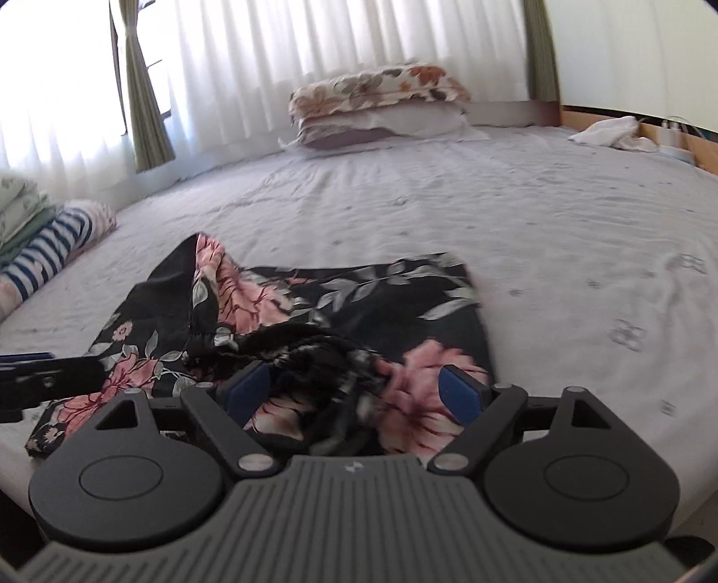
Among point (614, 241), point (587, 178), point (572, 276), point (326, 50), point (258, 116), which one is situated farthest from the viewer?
point (258, 116)

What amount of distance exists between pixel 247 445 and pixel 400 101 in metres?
1.297

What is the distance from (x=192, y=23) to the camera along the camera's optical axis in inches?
49.88

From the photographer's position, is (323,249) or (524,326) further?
(323,249)

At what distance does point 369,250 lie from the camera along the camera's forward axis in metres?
0.383

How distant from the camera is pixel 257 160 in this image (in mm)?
1603

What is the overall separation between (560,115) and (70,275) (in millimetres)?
2118

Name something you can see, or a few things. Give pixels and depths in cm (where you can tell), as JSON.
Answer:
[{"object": "floral pants", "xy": [313, 314]}, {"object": "bed", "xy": [560, 233], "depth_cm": 34.6}]

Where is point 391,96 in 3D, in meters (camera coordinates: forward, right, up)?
(1.114, 0.138, 0.706)

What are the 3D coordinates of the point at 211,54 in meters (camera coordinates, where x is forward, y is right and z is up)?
(1.368, -0.769, 1.241)

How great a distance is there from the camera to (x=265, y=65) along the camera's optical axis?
1.431 meters

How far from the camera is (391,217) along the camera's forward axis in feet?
1.539

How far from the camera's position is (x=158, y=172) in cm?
166.7

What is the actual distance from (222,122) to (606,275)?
6.033ft

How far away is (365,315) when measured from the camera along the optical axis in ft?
0.801

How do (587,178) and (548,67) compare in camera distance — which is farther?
(548,67)

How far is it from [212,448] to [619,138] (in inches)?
49.72

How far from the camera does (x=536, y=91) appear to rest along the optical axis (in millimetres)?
1393
